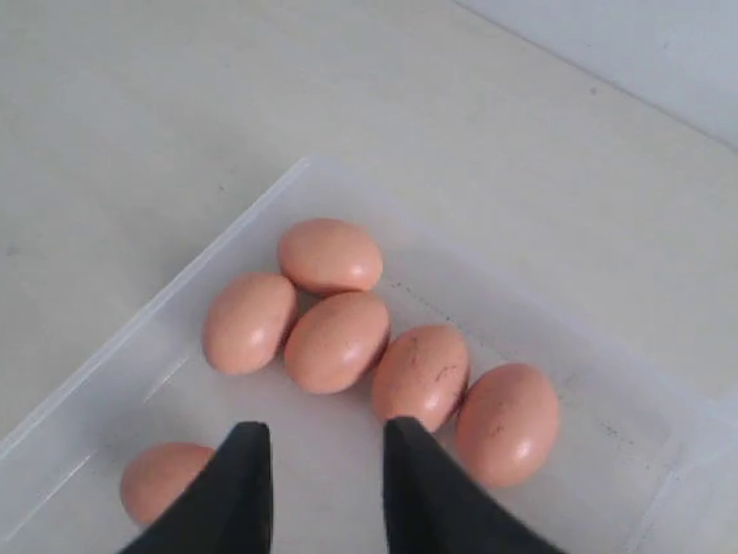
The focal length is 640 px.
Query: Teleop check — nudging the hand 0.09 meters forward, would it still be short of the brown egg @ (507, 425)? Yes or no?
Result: Yes.
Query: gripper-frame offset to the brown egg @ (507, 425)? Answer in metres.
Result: Go 0.083 meters right, 0.081 meters down and 0.141 meters forward.
